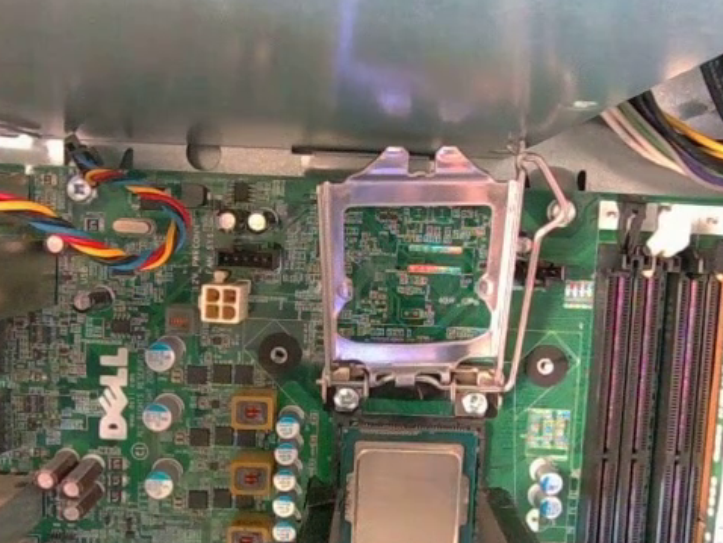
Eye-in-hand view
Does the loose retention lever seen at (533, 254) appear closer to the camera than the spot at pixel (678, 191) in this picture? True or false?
true

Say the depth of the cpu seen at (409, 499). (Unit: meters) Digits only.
0.165

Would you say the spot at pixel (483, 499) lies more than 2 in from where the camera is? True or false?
true

